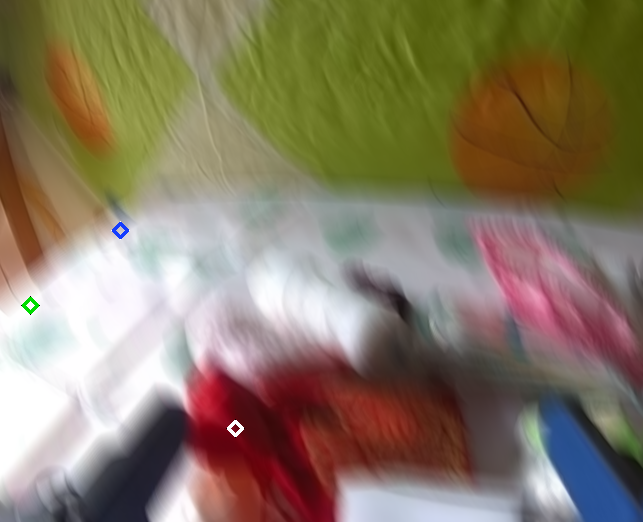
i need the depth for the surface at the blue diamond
44.7 cm
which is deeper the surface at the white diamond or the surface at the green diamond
the surface at the green diamond
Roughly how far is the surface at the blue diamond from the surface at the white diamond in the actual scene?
38.1 cm
